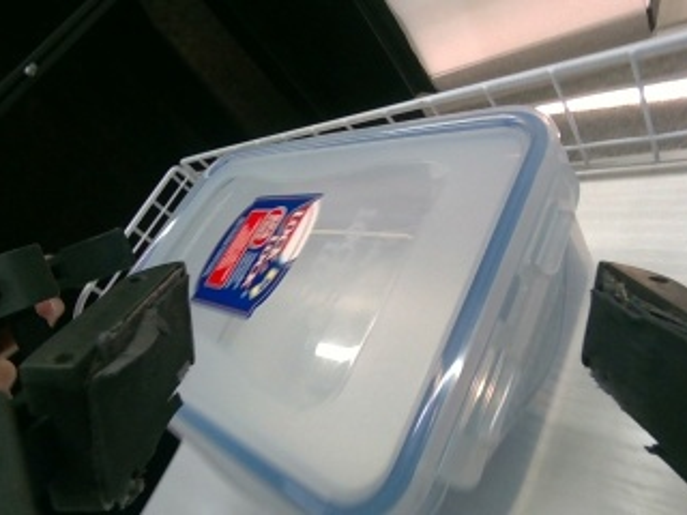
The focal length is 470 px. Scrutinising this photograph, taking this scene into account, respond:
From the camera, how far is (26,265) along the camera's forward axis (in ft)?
0.610

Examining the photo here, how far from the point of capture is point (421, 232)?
0.130 m

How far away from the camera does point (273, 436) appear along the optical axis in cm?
11.7

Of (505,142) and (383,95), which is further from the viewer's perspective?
(383,95)

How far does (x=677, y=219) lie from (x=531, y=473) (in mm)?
102

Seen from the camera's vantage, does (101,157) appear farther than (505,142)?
Yes

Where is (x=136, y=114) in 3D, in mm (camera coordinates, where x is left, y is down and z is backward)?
(528, -364, -1189)

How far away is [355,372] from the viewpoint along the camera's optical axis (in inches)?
4.52

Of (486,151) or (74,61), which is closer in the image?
(486,151)

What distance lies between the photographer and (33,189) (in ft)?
3.296

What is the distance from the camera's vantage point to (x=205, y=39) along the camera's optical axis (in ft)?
4.256

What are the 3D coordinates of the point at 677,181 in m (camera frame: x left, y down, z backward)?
(-0.124, -0.028, -0.171)

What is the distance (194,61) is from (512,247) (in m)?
1.363

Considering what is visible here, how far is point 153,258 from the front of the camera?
23.0 cm

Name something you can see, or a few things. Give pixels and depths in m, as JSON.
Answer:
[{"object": "container", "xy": [366, 301], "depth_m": 0.127}]

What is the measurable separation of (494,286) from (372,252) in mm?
41

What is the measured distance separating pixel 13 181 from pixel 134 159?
28.2 cm

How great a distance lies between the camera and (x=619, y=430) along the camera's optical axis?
0.448 ft
